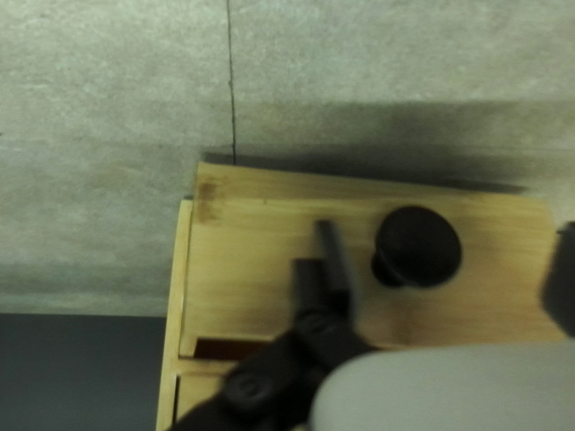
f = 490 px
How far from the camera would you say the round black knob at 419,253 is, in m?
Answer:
About 0.169 meters.
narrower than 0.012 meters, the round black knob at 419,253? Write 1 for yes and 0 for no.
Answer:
0
